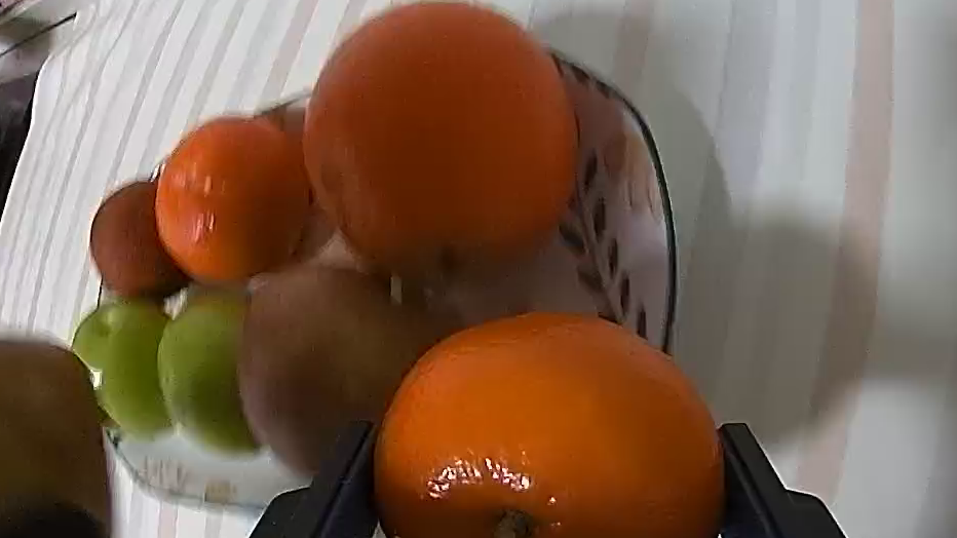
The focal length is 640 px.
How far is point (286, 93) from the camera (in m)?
0.274
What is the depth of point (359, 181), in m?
0.144
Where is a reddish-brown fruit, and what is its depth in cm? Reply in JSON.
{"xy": [134, 239], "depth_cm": 21.7}
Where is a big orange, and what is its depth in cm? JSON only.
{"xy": [442, 135], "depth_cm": 14.0}
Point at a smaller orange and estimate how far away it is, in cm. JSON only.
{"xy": [232, 200], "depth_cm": 19.8}
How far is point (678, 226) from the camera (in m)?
0.191
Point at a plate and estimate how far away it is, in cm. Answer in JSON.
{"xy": [647, 190], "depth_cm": 16.8}
